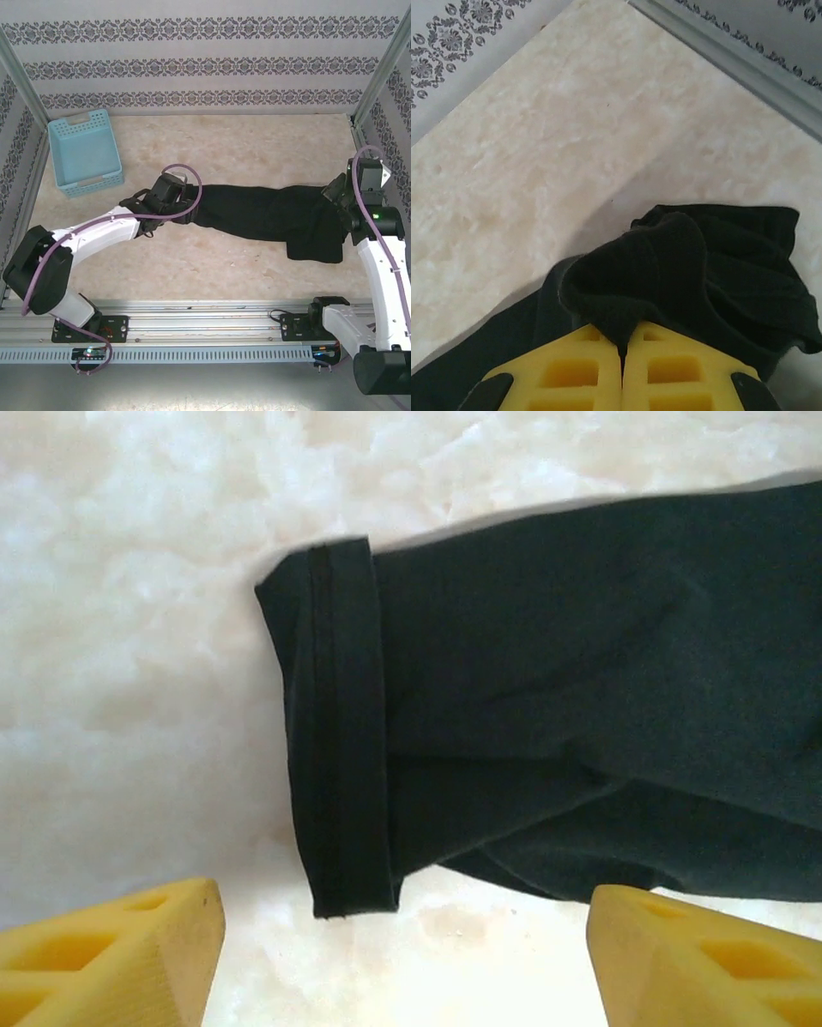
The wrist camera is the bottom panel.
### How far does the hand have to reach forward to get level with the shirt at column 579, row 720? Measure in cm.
Roughly 10.4 cm

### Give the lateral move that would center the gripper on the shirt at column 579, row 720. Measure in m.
Right by 0.065 m

